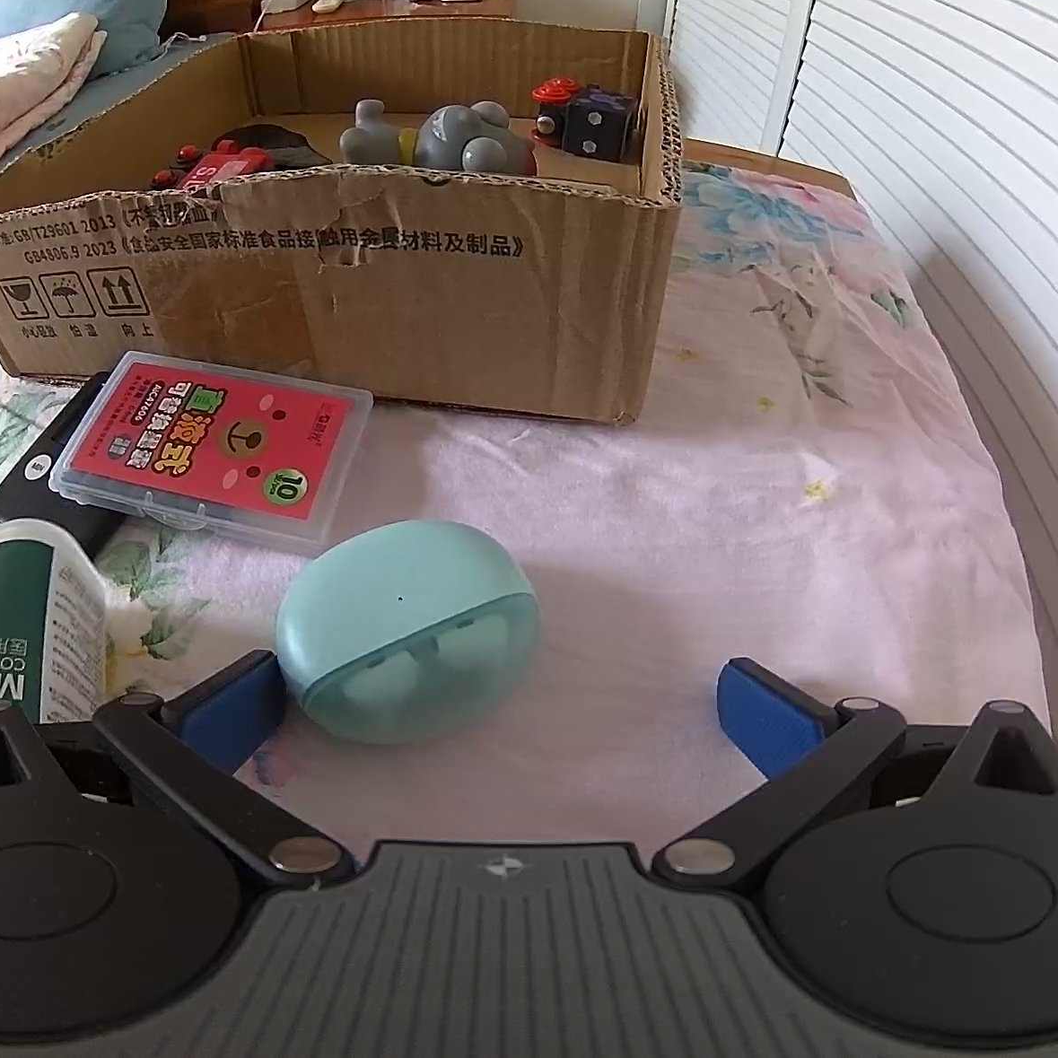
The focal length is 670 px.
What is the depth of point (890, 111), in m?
0.404
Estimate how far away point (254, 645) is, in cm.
15.6
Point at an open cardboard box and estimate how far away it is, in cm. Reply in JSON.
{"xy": [346, 269], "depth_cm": 16.3}
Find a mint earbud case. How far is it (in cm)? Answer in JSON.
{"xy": [407, 628], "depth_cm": 12.3}
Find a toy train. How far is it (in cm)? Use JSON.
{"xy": [584, 116], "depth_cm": 27.7}
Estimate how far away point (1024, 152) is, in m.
0.266
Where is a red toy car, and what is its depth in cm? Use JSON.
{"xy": [213, 164], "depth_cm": 22.8}
